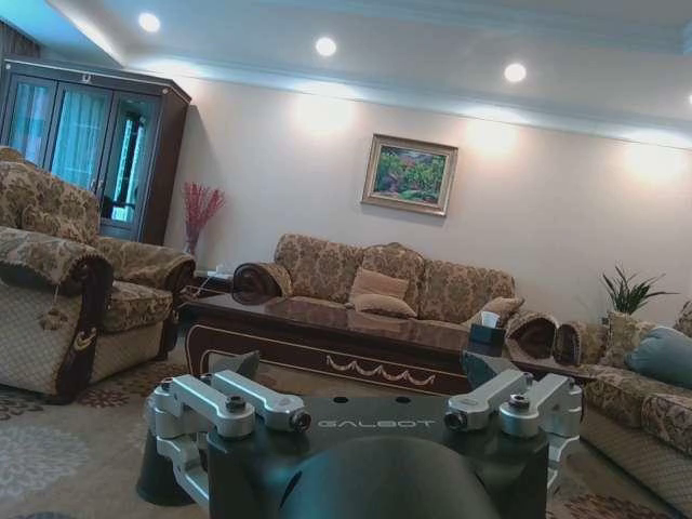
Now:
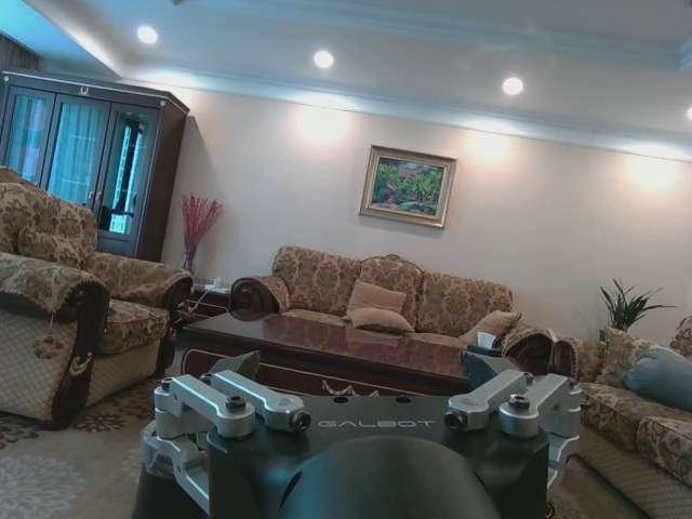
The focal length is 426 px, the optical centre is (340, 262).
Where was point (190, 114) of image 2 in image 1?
[192, 103]
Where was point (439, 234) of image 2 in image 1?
[441, 222]
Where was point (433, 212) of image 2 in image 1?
[434, 200]
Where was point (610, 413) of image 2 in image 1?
[614, 392]
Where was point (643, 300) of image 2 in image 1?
[646, 286]
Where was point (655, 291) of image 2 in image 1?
[657, 278]
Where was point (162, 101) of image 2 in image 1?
[164, 88]
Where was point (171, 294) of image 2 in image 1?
[174, 276]
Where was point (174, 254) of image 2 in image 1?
[176, 242]
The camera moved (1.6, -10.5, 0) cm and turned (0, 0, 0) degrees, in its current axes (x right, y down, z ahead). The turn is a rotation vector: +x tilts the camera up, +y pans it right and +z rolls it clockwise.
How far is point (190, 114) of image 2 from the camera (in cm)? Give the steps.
In image 1: (192, 103)
Lens distortion: small
With the camera's turn undone = (192, 103) rotated by (0, 0, 0) degrees = (192, 103)
Shift in y = 103 - 114 = -11 px
Pixels from centre = 103 - 262 = -159 px
Depth = (focal length * move down - pixels from centre * move ahead) / shift = (426 * (-10.5) - (-159) * 0) / (-11) = (-4473 - 0) / (-11) = -4473 / (-11) = 406.6 cm
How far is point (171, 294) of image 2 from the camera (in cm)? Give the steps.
In image 1: (174, 276)
Lens distortion: small
With the camera's turn undone = (174, 276) rotated by (0, 0, 0) degrees = (174, 276)
Shift in y = 276 - 294 = -18 px
Pixels from centre = 276 - 262 = 14 px
Depth = (focal length * move down - pixels from centre * move ahead) / shift = (426 * (-10.5) - 14 * 0) / (-18) = (-4473 - 0) / (-18) = -4473 / (-18) = 248.5 cm
